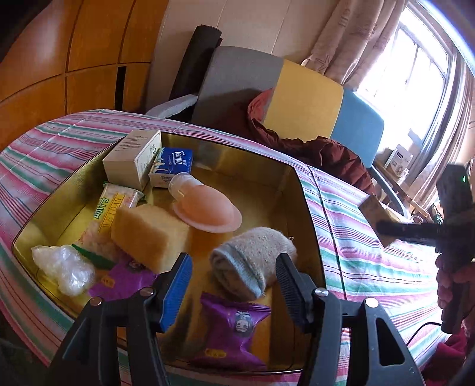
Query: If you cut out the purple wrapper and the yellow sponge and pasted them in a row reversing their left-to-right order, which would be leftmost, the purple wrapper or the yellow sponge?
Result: The purple wrapper.
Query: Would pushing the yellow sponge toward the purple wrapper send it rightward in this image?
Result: Yes.
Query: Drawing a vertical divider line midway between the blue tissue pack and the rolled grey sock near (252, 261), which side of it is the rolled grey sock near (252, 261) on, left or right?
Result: Right.
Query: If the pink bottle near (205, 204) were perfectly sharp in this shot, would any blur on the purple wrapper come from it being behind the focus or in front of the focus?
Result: In front of the focus.
